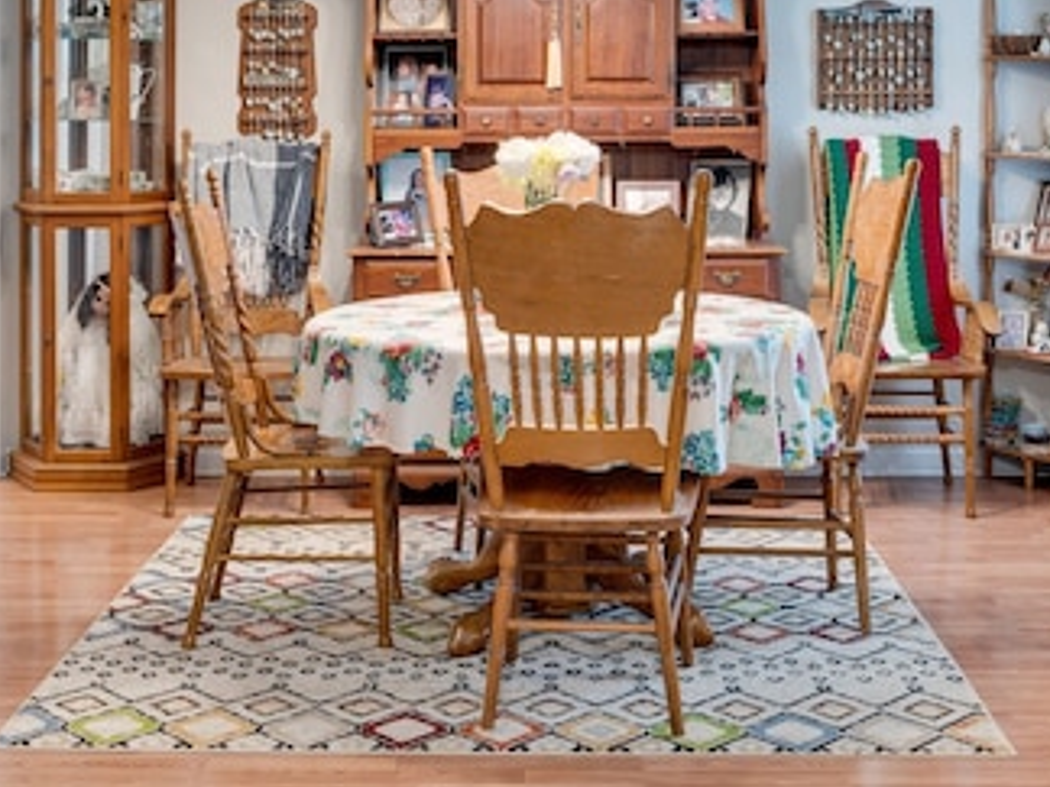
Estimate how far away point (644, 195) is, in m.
6.17
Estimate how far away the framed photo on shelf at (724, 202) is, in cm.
620.7
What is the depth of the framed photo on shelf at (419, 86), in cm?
627.0
